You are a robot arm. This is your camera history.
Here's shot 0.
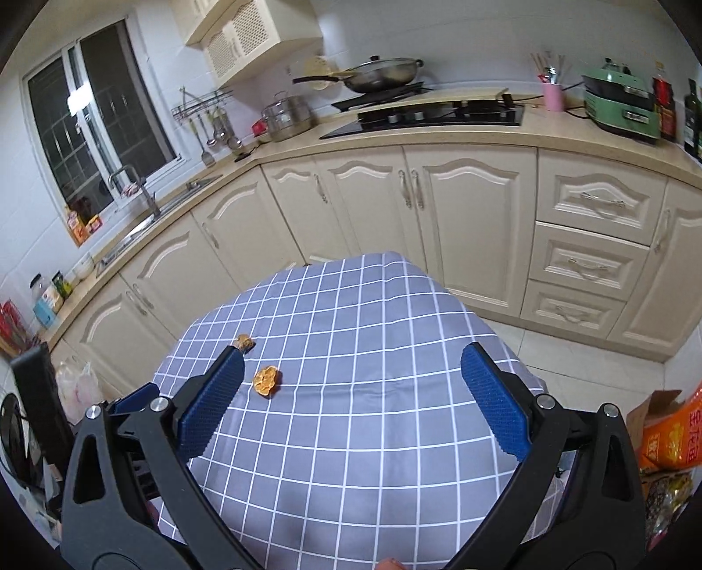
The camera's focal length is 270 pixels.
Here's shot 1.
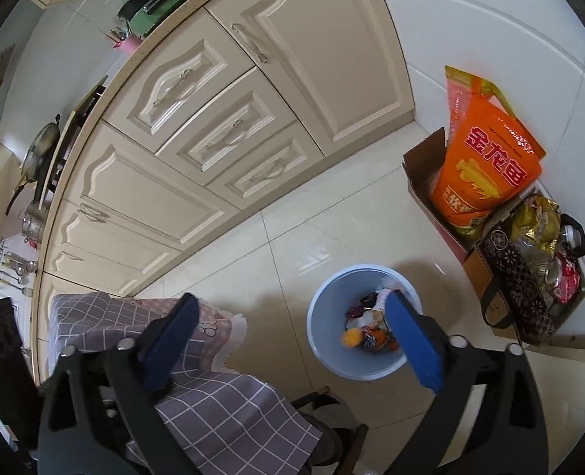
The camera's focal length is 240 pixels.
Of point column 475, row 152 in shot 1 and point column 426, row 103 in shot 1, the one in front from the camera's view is point column 475, row 152 in shot 1.
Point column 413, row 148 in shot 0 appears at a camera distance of 74.3 cm.
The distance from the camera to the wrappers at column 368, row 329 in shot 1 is 60.4 cm.
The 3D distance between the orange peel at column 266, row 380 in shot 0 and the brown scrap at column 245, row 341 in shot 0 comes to 8.3 cm.
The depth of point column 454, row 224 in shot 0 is 84.4 cm.
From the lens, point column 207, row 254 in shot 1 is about 112.6 cm away.
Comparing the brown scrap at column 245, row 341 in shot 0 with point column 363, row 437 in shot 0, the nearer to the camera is point column 363, row 437 in shot 0.
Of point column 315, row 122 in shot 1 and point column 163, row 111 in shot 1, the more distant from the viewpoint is point column 315, row 122 in shot 1.
